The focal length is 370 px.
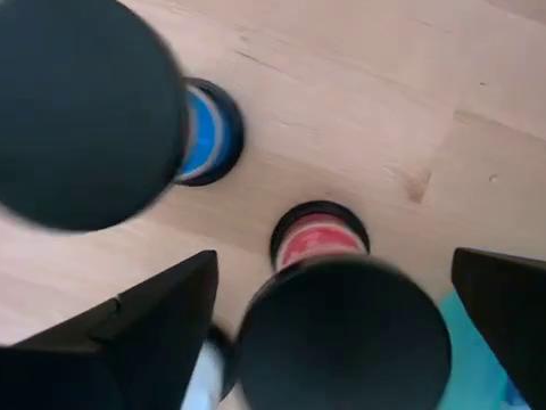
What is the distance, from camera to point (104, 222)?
7.4cm

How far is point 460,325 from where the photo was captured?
0.176 meters

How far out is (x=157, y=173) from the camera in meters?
0.073

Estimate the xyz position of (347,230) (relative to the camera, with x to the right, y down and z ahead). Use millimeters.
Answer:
(33, 11, 161)

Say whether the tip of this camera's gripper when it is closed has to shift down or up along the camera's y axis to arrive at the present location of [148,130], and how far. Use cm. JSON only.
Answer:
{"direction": "up", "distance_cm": 3.2}

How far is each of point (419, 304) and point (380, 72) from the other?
12.1 cm

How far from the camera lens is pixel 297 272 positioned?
2.99 inches

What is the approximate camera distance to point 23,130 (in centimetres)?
7.3

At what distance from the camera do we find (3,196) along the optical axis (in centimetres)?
7.5

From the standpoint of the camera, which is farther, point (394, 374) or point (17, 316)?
point (17, 316)

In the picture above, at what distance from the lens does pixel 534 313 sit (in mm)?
72

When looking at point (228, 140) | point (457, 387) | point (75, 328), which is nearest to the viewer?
point (75, 328)

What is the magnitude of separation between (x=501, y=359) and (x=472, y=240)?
98mm

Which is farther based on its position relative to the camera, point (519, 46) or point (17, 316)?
point (17, 316)

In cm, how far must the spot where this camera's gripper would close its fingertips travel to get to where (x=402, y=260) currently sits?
7.9

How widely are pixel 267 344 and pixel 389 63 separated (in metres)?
0.136

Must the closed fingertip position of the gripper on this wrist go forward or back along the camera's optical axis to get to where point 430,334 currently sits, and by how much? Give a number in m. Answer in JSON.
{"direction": "back", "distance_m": 0.033}

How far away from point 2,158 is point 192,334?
0.053 m

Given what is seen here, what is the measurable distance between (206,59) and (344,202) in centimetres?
8.9

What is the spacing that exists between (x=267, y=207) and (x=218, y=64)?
0.222 feet

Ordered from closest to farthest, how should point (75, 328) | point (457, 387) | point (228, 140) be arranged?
1. point (75, 328)
2. point (228, 140)
3. point (457, 387)

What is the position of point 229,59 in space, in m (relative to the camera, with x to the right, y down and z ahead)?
(-0.019, -0.064, 0.165)

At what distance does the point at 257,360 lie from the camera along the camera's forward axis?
7.8 centimetres

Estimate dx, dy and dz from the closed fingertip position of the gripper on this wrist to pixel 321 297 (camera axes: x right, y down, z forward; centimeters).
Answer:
(-1.0, 0.1, -3.2)

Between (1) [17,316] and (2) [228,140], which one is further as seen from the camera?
(1) [17,316]

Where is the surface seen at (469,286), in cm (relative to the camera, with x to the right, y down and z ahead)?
(5.4, 2.2, 9.6)

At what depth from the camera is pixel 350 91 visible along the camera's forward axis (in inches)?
6.46
